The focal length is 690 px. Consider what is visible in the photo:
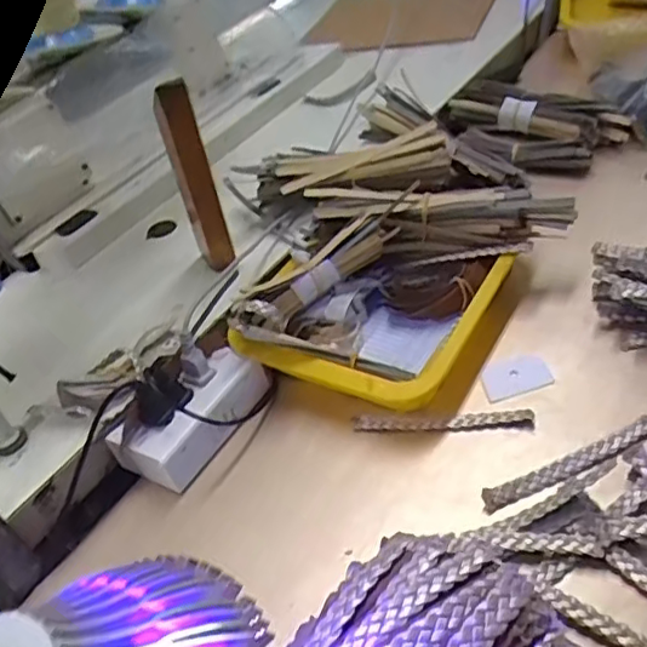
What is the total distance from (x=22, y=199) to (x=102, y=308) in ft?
0.557

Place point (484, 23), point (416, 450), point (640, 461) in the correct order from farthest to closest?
1. point (484, 23)
2. point (416, 450)
3. point (640, 461)

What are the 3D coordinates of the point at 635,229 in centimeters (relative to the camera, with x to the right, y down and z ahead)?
(34.9, -10.5, 76.8)

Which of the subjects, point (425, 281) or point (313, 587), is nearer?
point (313, 587)

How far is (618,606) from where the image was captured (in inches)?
15.61

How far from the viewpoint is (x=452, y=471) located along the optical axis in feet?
1.604

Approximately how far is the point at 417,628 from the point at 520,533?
18.1 centimetres

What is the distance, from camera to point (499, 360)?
554 millimetres

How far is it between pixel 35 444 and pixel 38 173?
338mm

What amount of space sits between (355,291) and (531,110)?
0.360 metres

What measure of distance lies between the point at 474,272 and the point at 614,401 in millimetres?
170

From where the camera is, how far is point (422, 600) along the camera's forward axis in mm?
289

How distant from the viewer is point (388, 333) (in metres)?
0.603

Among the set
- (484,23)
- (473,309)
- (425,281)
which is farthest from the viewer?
(484,23)

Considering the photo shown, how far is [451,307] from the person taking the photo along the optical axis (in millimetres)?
605

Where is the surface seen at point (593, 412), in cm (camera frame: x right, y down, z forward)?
(19.8, 6.6, 50.6)

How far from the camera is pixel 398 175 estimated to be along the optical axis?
2.246ft

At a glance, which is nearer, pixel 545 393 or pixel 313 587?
pixel 313 587

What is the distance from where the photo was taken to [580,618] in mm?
393

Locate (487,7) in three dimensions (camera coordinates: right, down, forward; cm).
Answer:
(28.2, -54.2, 118.0)

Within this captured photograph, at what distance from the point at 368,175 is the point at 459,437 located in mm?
304

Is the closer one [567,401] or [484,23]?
[567,401]

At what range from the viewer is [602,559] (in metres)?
0.416
